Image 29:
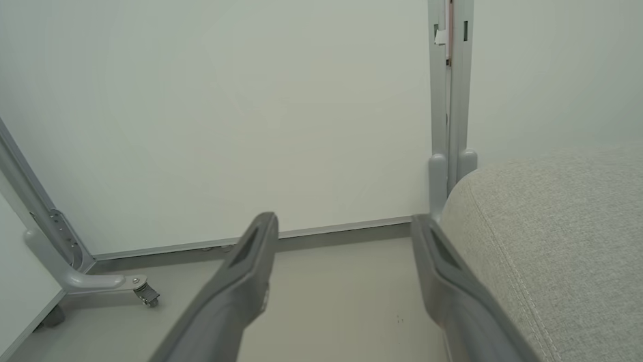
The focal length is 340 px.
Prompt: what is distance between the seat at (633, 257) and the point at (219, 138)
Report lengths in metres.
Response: About 0.708 m, straight-line.

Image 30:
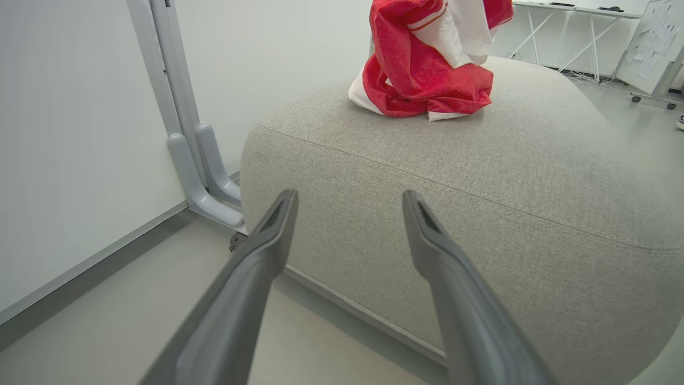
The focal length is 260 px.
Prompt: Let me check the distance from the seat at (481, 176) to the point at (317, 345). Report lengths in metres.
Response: That's roughly 0.367 m.

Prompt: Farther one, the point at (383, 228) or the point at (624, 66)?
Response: The point at (624, 66), it's more distant.

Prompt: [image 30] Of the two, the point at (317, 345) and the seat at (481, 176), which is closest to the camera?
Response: It looks like the seat at (481, 176) is nearer.

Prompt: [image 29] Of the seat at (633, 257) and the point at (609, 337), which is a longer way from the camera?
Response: It's the seat at (633, 257).

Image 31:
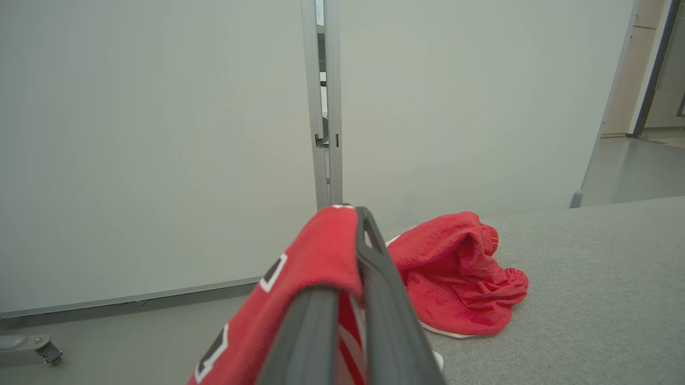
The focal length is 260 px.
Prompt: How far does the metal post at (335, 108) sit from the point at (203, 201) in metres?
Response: It's about 0.426 m.

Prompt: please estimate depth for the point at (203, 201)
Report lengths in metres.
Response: Its depth is about 0.691 m.

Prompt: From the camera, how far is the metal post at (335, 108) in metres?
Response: Looks like 0.682 m.

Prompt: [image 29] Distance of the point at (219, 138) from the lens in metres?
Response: The depth is 0.752 m.

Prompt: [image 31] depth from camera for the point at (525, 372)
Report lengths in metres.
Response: Roughly 0.241 m.

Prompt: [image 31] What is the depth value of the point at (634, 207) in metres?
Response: 0.534 m from the camera.

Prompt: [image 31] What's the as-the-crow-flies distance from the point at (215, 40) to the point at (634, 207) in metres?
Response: Roughly 0.984 m in a straight line.

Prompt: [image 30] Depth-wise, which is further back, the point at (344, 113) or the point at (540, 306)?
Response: The farther one is the point at (344, 113).

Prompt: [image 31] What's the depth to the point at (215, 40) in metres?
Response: It's roughly 0.571 m from the lens.

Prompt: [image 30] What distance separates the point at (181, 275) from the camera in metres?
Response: About 0.519 m from the camera.

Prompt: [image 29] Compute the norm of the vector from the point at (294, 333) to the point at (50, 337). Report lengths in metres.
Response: 0.619 m

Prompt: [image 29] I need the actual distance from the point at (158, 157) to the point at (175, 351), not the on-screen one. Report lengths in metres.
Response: My estimate is 0.801 m.

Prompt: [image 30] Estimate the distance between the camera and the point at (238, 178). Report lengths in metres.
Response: Looks like 0.724 m.

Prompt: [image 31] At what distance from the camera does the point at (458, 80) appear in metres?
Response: Close to 0.721 m.

